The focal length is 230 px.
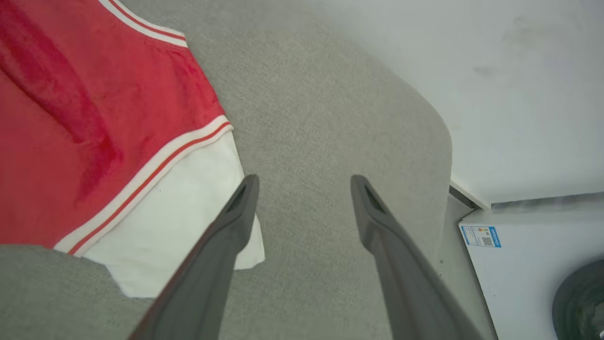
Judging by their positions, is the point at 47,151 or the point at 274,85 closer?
the point at 47,151

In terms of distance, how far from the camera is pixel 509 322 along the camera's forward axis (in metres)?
0.769

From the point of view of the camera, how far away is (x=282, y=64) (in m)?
0.272

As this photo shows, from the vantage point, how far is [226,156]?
0.214 meters

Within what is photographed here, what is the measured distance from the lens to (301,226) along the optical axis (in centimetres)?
23.8

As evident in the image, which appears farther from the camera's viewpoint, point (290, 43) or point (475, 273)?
point (475, 273)

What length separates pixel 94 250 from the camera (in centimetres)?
16.9

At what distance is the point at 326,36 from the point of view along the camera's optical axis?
1.063ft

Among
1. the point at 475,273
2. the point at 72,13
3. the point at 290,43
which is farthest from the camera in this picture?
the point at 475,273

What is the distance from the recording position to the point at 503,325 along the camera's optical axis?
0.792 metres

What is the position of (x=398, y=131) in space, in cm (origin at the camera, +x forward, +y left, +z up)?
(33.3, -13.9, 5.0)

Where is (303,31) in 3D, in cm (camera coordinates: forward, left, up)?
(30.6, -0.3, 17.9)

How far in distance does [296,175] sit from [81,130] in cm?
18.6

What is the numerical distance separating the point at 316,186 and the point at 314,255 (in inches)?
2.83

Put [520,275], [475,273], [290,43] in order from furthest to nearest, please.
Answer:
[475,273] > [520,275] > [290,43]

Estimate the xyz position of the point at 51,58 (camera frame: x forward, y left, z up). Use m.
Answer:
(0.180, 0.205, 0.089)

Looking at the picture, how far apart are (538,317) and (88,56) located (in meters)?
1.193

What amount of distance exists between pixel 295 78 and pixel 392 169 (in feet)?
0.567

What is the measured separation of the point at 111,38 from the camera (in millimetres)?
202

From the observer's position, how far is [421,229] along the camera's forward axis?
0.317 m

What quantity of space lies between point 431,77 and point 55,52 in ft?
1.984

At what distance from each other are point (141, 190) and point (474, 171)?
835mm

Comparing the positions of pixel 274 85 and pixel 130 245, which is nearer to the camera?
pixel 130 245
